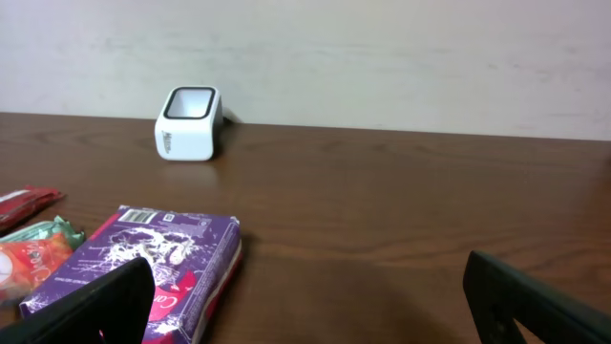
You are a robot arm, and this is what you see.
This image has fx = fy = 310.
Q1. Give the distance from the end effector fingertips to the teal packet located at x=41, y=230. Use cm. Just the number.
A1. 32.8

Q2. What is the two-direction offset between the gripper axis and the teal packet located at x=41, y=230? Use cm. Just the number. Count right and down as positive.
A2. (-25.6, 10.7)

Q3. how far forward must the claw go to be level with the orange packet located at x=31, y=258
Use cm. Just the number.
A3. 12.5

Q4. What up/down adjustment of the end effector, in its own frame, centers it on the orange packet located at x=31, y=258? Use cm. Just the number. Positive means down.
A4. 9.9

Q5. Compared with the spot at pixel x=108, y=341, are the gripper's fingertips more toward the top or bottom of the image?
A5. top

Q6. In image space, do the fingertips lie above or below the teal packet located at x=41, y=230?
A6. below

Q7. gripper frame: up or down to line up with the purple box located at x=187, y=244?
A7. down

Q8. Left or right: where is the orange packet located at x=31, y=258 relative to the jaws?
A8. left

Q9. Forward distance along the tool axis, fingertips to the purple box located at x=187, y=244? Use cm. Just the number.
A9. 13.2

